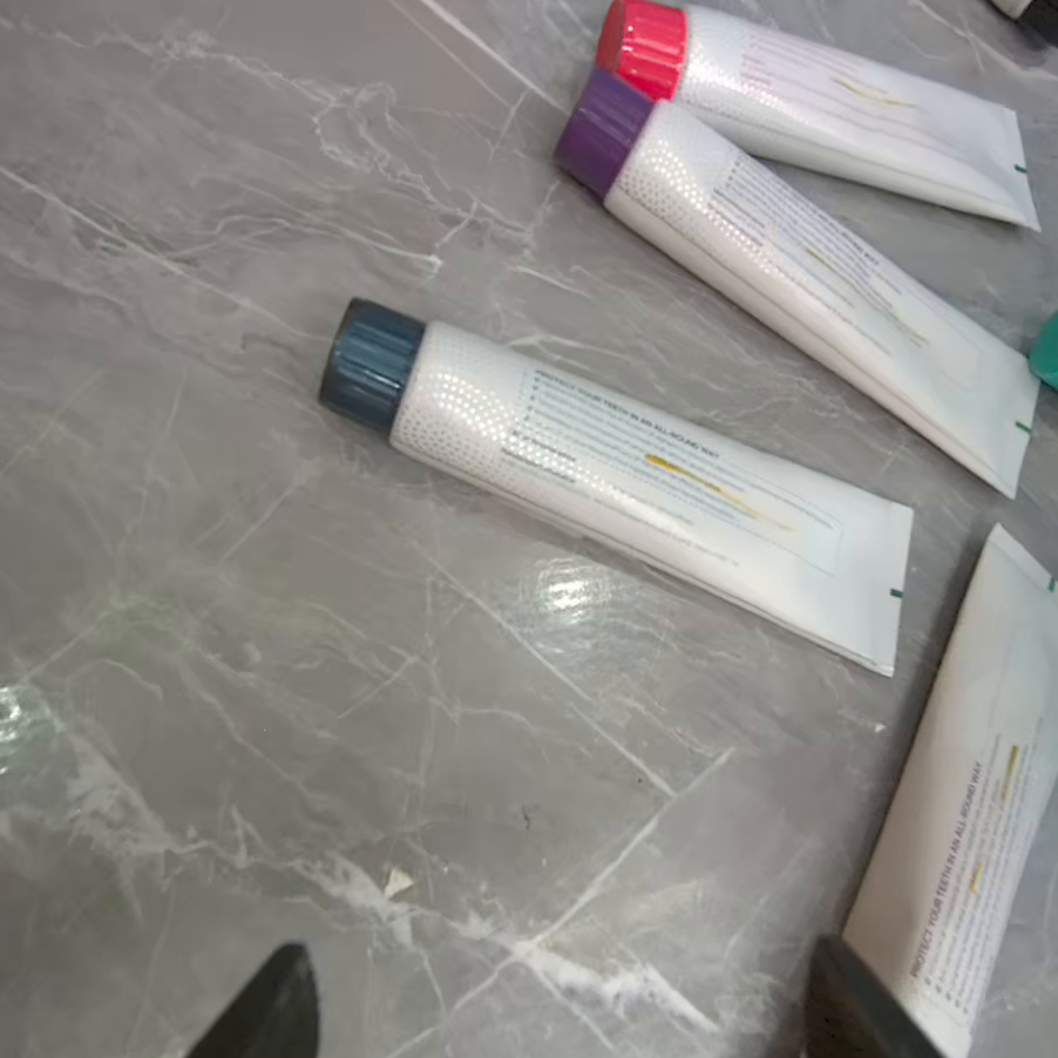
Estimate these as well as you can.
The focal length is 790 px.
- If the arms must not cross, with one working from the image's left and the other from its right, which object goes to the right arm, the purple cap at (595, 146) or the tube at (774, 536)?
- the tube
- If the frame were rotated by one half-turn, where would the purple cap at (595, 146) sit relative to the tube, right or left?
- right
